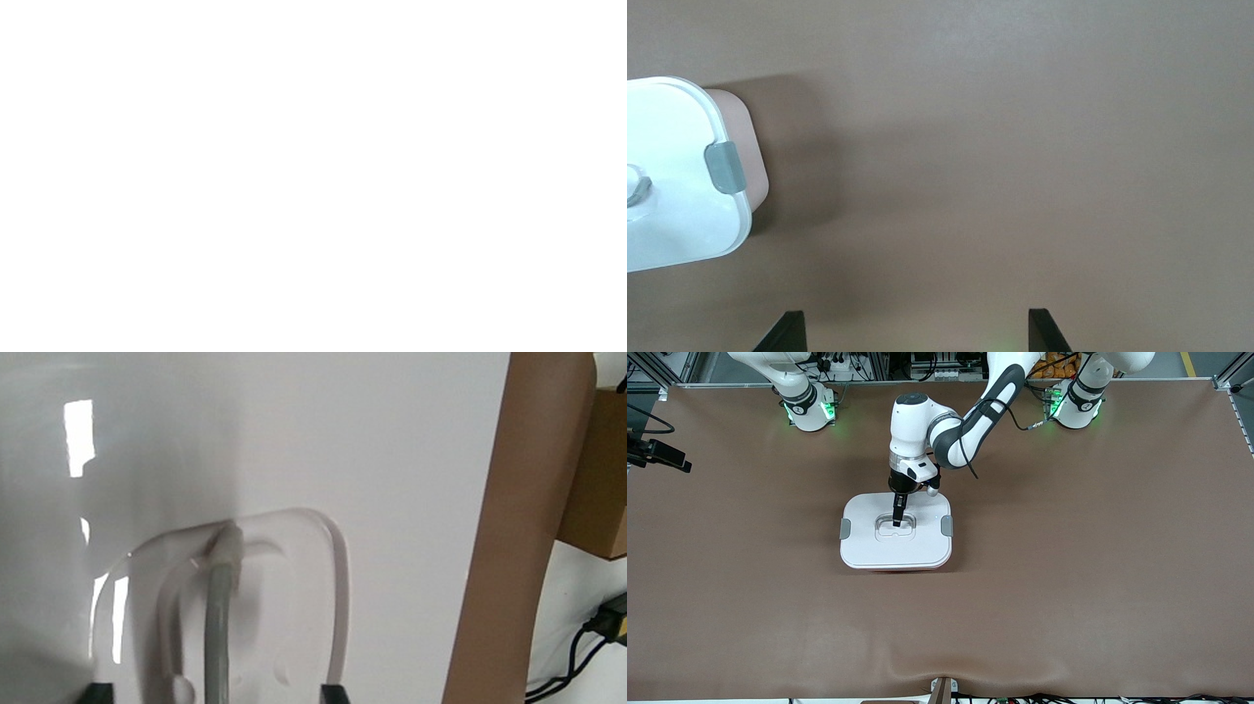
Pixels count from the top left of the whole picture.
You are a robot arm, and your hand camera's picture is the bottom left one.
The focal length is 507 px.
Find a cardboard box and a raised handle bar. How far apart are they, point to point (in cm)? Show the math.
Cardboard box: pixel (614, 468), depth ≈ 50.1 cm
Raised handle bar: pixel (219, 676), depth ≈ 14.9 cm
Offset across the image ≈ 39.2 cm
Depth offset = 50.1 − 14.9 = 35.2 cm
Straight-line distance = √(offset across the image² + depth offset²) = √(39.2² + 35.2²) = 52.7 cm
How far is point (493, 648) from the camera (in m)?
0.562
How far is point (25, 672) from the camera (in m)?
0.143
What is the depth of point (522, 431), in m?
0.457
